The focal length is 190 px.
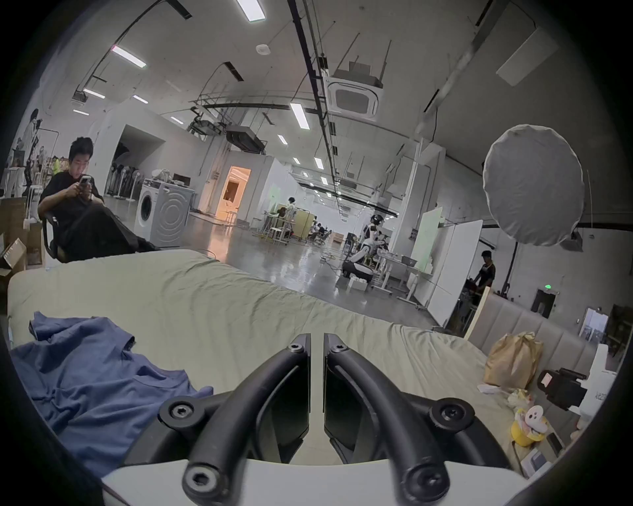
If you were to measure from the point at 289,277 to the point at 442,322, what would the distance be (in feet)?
8.400

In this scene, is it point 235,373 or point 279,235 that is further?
point 279,235

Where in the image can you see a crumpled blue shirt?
[91,382]

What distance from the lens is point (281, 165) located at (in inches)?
270.61

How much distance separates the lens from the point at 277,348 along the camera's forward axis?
19.85 inches

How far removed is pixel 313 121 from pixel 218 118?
12.311ft

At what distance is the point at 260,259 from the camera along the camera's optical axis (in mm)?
3465

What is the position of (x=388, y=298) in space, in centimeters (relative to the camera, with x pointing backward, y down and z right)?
(-340.0, 85.9, 139.6)

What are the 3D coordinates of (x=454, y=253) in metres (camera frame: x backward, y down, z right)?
(-2.694, -0.002, 2.394)

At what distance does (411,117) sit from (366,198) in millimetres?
3848

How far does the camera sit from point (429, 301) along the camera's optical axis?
3.138m

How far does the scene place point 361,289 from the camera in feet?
11.191

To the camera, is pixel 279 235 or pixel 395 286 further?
pixel 279 235

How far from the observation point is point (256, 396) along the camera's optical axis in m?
0.053

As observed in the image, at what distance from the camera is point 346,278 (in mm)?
3981

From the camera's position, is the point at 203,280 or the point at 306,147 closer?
the point at 203,280

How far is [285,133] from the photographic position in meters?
6.405

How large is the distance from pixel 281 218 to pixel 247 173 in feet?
8.828
